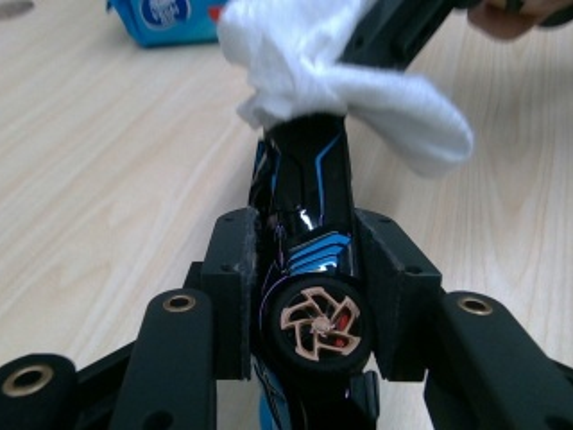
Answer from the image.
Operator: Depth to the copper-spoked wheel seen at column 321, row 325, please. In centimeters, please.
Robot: 7.9 cm
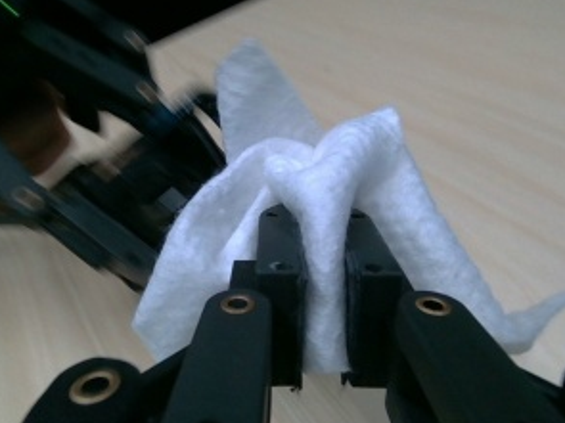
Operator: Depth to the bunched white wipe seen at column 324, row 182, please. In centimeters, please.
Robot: 8.6 cm
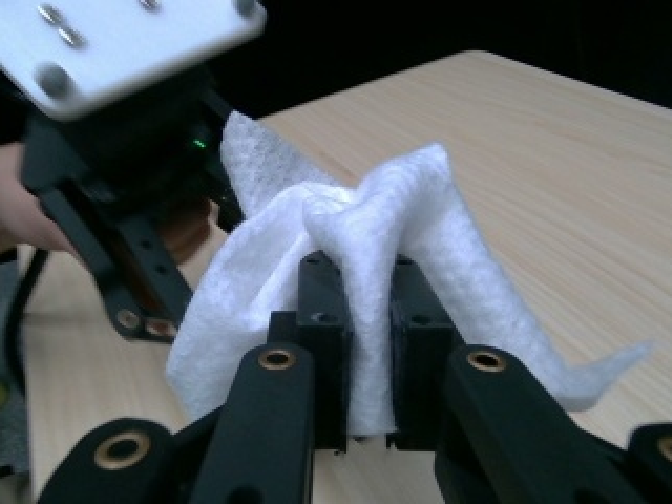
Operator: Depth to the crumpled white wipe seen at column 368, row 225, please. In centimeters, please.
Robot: 8.8 cm
